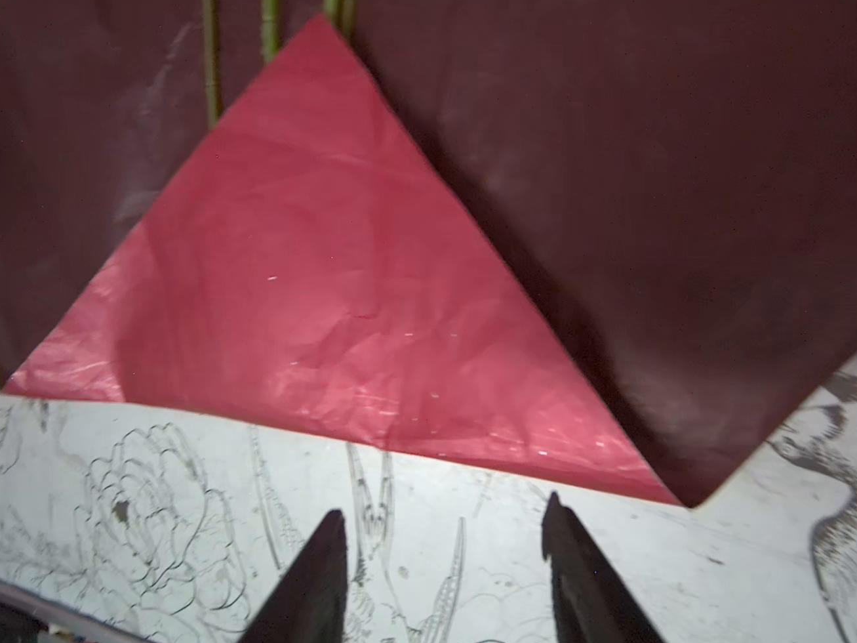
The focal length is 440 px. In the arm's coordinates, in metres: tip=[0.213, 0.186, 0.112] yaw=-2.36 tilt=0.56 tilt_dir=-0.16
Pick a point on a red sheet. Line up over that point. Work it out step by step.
Red sheet: at (306, 296)
Spot straight below the gripper: (518, 409)
Error right in the image: about -0.103 m
Error up in the image: about 0.041 m
Image right, in the arm's axes = (cos(yaw), sin(yaw)) = (cos(-2.36), sin(-2.36)) = (-0.710, -0.704)
Image up, in the arm's axes = (-sin(yaw), cos(yaw)) = (0.704, -0.710)
Move = error right * image right + error up * image up = -0.103 * (-0.710, -0.704) + 0.041 * (0.704, -0.710) = (0.102, 0.043) m
Goal = tip + move = (0.213, 0.186) + (0.102, 0.043) = (0.315, 0.229) m
Distance to move = sqrt(0.102^2 + 0.043^2) = 0.111 m
Lined up already (within 0.02 m)? 0.111 >= 0.02, so no
